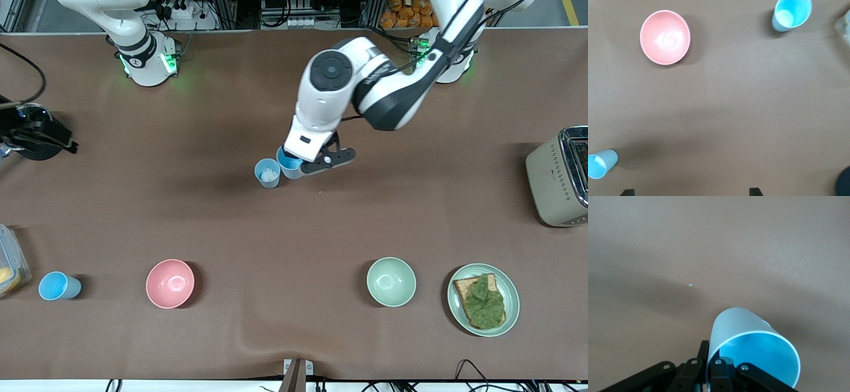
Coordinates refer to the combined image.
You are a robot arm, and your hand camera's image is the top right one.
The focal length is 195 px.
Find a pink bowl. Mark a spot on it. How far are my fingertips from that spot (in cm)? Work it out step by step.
Where the fingertips would meet: pixel (693, 190), depth ~ 16.4 cm
Pink bowl: pixel (665, 37), depth ~ 54.2 cm
Ahead = object depth - fingertip depth = 54.2 - 16.4 = 37.8 cm
Right of the fingertips ~ -10.2 cm
Down from the fingertips ~ -29.4 cm
Distance = sqrt(ahead**2 + right**2 + down**2) = sqrt(37.8**2 + (-10.2)**2 + (-29.4)**2) = 49.0 cm
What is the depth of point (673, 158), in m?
0.620
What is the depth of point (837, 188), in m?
0.565
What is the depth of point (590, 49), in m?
0.580
